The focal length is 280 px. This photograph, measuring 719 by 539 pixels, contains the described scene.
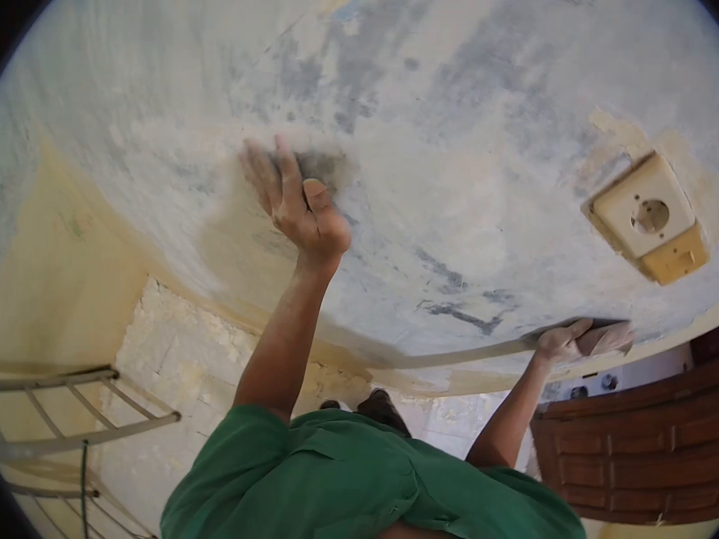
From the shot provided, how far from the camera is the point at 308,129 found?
209 mm

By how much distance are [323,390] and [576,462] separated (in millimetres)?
1746

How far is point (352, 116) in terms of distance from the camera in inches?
7.33

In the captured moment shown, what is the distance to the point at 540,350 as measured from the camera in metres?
0.34

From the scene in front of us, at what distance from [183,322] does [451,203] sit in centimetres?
164.9

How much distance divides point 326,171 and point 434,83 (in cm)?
13.1

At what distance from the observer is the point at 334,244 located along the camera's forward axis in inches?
11.13

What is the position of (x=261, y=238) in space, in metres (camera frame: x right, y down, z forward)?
(-0.153, -0.048, 0.409)

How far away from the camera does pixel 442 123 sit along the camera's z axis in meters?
0.17

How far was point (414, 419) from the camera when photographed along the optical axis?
4.460ft

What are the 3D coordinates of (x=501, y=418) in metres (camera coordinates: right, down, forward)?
(0.227, 0.242, 0.359)

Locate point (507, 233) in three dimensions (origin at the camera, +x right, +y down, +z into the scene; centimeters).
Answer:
(13.6, -3.4, 22.8)

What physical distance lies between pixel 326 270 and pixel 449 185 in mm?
162

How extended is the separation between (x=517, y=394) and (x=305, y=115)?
46.7cm

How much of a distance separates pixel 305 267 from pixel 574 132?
0.933ft

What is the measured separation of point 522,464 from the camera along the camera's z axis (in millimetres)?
1375

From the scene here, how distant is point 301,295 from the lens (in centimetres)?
31.0

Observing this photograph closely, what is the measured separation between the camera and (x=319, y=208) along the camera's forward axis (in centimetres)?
24.5
